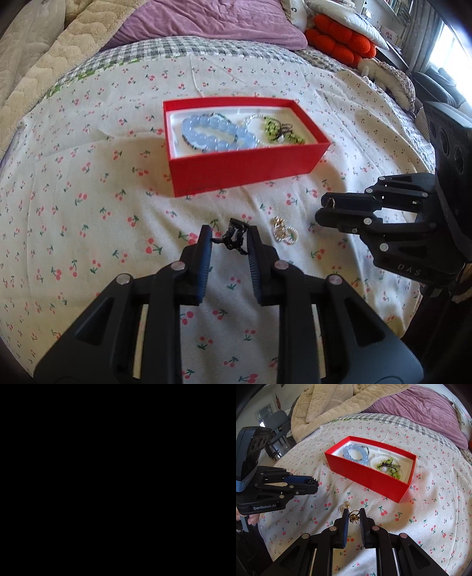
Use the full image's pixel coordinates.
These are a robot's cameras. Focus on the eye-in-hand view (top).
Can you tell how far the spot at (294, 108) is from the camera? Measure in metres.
About 0.229 metres.
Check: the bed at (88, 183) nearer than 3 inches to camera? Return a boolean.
false
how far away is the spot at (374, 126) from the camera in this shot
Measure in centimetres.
Roughly 31.9 centimetres.
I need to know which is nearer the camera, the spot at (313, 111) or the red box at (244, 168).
The red box at (244, 168) sits closer.
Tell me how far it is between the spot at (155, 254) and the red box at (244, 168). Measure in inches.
I get 4.5 inches.
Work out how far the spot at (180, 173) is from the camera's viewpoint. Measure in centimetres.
Estimated at 15.1 centimetres.
